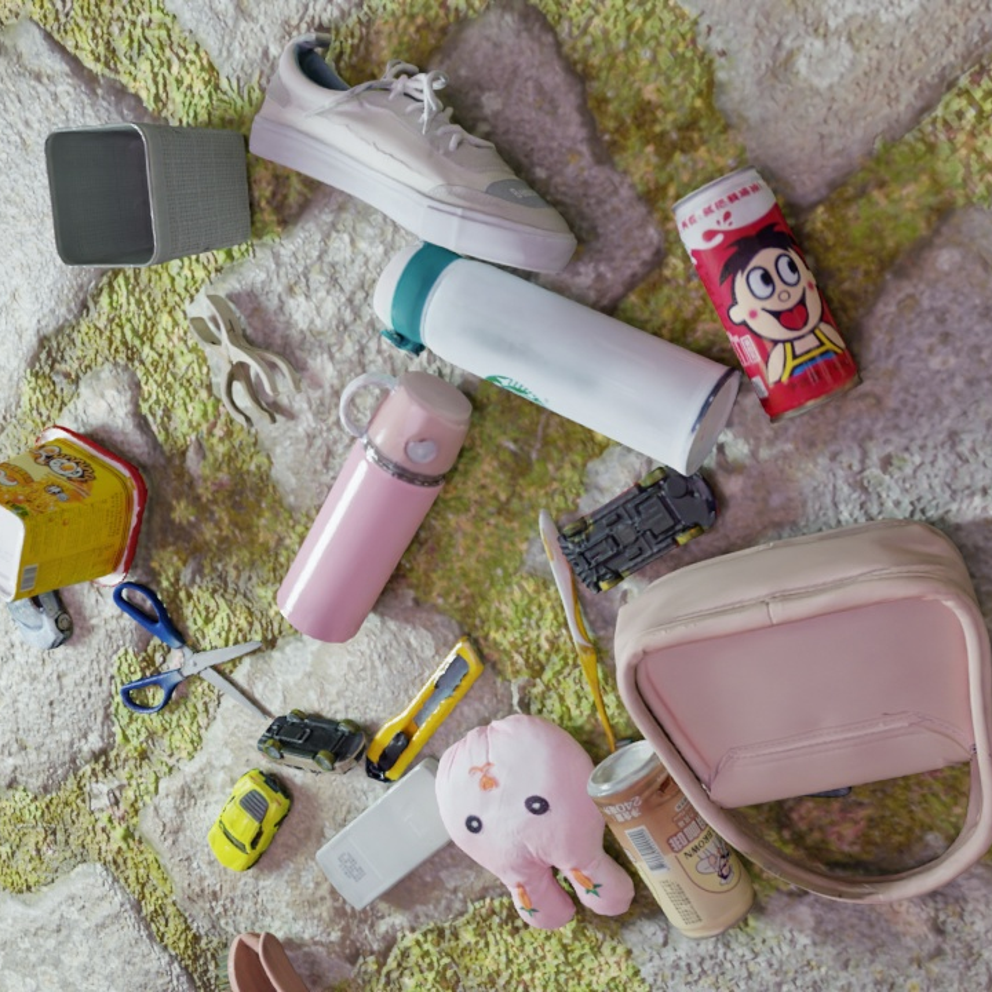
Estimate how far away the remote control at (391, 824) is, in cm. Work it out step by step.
Edge pixels: (316, 861), (438, 762)
Real size across the view ≈ 11.8 cm
Size in the image = √((438 - 316)² + (861 - 762)²) = 157 px
Focal length ≈ 1260 px
Distance from the camera = focal length · real size / size in the image = 1260 · 11.8 / 157 = 94.7 cm
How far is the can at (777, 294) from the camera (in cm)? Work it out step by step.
Edge pixels: (713, 180), (818, 402)
Real size across the view ≈ 13.5 cm
Size in the image = √((818 - 713)² + (402 - 180)²) = 246 px
Distance from the camera = focal length · real size / size in the image = 1260 · 13.5 / 246 = 69.1 cm
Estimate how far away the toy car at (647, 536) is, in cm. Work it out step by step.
Edge pixels: (569, 564), (709, 480)
Real size across the view ≈ 10.0 cm
Size in the image = √((709 - 569)² + (564 - 480)²) = 163 px
Distance from the camera = focal length · real size / size in the image = 1260 · 10.0 / 163 = 77.3 cm
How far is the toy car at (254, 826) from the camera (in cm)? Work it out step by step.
Edge pixels: (276, 775), (222, 865)
Real size across the view ≈ 8.5 cm
Size in the image = √((276 - 222)² + (865 - 775)²) = 105 px
Distance from the camera = focal length · real size / size in the image = 1260 · 8.5 / 105 = 102.0 cm
